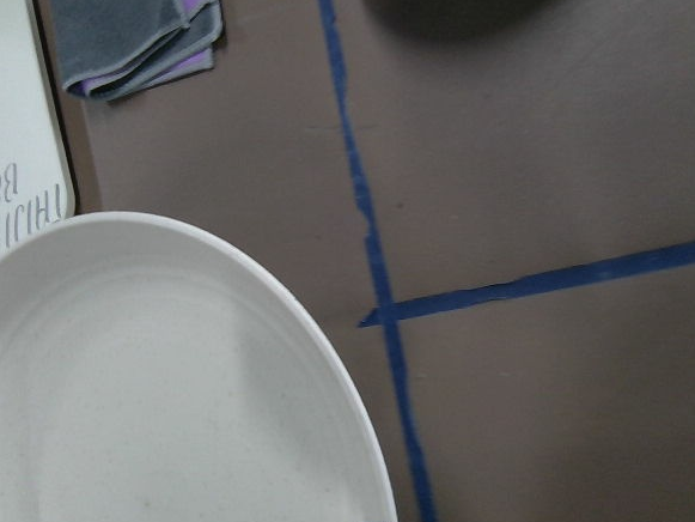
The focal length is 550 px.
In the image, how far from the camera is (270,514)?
0.188 meters

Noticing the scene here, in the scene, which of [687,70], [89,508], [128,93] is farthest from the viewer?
[128,93]

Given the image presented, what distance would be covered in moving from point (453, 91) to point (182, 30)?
0.191m

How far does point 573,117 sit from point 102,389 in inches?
9.61

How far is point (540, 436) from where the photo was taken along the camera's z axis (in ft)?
0.899

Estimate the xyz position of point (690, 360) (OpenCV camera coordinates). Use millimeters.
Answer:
(154, 45, 248)

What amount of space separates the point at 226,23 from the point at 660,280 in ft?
0.972

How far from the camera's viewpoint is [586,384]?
10.47 inches

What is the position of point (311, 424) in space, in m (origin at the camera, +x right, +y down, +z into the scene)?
(-0.012, 0.054, 0.184)

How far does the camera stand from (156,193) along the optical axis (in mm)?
381

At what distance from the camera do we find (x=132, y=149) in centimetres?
39.2

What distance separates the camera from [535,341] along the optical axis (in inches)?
10.86

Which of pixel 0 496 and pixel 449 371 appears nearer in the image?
pixel 0 496

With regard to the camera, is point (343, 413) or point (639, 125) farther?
point (639, 125)

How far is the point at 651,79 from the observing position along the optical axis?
0.257m

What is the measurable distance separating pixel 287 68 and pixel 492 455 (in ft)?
0.823

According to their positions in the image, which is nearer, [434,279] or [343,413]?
[343,413]

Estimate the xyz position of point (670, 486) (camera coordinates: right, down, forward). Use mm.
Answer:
(146, 102, 250)

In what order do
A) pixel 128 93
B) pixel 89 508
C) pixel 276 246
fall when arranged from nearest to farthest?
pixel 89 508 < pixel 276 246 < pixel 128 93

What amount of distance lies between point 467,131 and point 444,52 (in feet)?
0.150

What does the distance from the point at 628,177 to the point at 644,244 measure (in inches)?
1.27

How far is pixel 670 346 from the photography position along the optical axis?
25.2 centimetres

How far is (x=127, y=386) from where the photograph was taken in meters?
0.208
